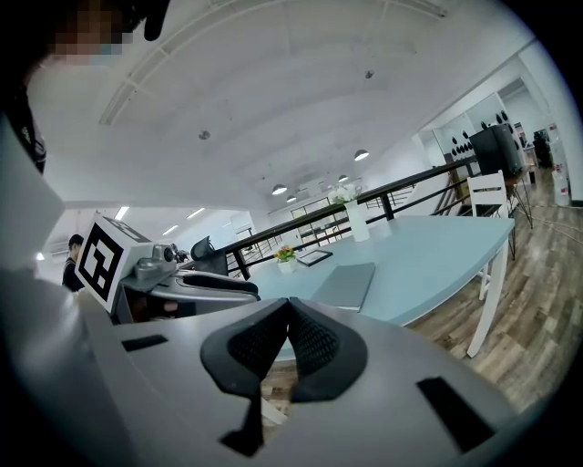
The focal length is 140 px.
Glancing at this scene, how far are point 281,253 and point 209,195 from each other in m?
3.586

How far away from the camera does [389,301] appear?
0.835 feet

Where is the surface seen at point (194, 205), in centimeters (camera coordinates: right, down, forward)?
(-234.3, -60.0, 285.5)

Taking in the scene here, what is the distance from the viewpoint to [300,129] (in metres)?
3.506

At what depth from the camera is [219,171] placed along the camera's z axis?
354.5 centimetres

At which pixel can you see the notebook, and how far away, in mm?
(347,285), 373 mm

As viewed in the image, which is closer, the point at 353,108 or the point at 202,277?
the point at 202,277

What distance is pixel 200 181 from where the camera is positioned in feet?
9.672

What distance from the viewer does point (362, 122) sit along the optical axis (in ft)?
12.056

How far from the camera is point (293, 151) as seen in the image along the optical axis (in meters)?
4.432

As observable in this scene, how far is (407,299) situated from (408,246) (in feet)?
0.994

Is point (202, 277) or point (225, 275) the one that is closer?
point (202, 277)

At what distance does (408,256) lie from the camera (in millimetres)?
378

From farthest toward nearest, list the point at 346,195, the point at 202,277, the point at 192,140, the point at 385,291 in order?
the point at 192,140 > the point at 346,195 > the point at 385,291 > the point at 202,277

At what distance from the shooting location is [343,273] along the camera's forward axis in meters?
0.453

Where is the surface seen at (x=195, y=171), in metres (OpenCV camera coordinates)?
(-2.311, -1.399, 2.727)

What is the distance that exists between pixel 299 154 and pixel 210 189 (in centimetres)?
322.6

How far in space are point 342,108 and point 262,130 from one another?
2.304 meters
